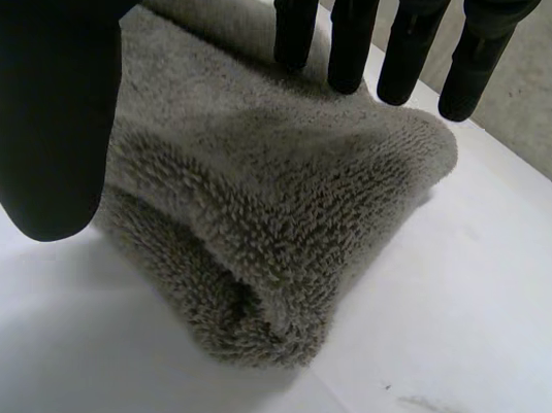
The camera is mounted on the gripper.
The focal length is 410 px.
Query: Is the distance from the camera to the point at (374, 70) smaller than the distance from the camera to the point at (251, 342)?
[A] No
[B] Yes
Result: A
Query: Find out if the point at (256, 343) is farther than 62 mm from the camera
[A] No
[B] Yes
Result: B
Query: Can you tell how far the point at (550, 97) is from the camera?
[A] 523 mm
[B] 284 mm
[C] 1772 mm
[D] 963 mm
Result: A
Query: Need the farther of the point at (441, 29) and the point at (203, 367) from the camera.
[A] the point at (441, 29)
[B] the point at (203, 367)
Result: A
Query: What distance is the point at (130, 301) from the camera at?
[A] 252 mm
[B] 145 mm
Result: B
Query: how far apart the point at (550, 97) and the point at (441, 29)
[A] 178 mm
[B] 115 mm
Result: A
